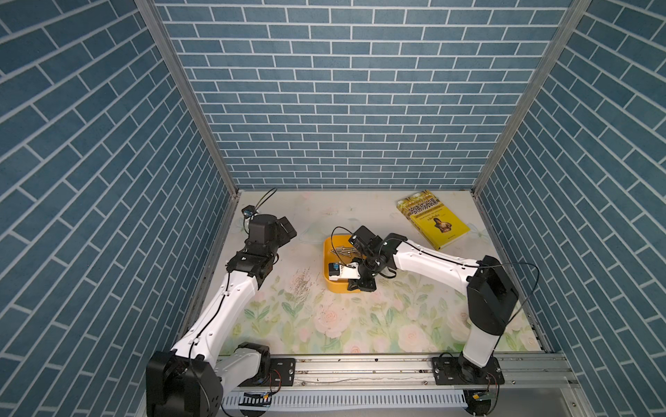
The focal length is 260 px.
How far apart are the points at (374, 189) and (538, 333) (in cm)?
83.2
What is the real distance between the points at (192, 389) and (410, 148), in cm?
103.1
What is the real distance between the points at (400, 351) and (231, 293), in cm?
56.3
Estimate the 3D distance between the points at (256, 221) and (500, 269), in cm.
52.7
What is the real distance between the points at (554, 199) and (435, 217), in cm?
40.1
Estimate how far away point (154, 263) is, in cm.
75.1
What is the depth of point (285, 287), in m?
0.92
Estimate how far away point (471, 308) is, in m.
0.49
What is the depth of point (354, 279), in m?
0.74
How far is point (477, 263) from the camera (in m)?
0.51
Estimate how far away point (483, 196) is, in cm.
123.4
